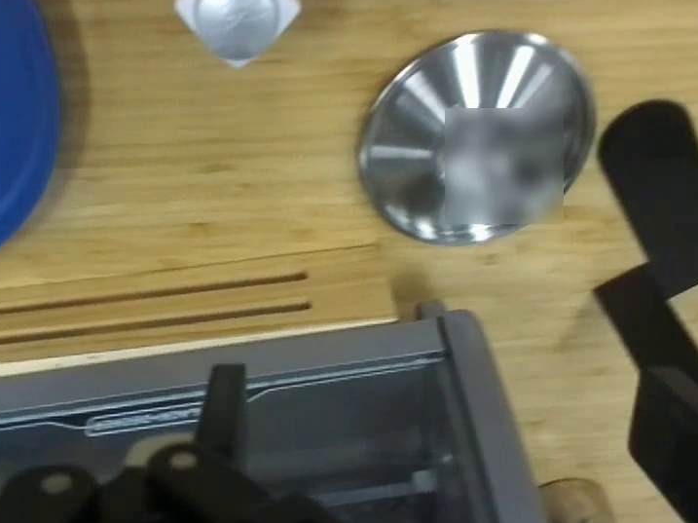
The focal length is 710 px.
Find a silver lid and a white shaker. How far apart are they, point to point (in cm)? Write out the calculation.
Silver lid: pixel (479, 127), depth: about 36.4 cm
White shaker: pixel (237, 5), depth: about 25.8 cm
Offset across the image: about 11.3 cm
Depth offset = 36.4 - 25.8 = 10.6 cm
Total distance = sqrt(offset across the image^2 + depth offset^2) = sqrt(11.3^2 + 10.6^2) = 15.5 cm
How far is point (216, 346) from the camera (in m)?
0.37
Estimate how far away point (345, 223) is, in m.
0.41
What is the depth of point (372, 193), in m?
0.39
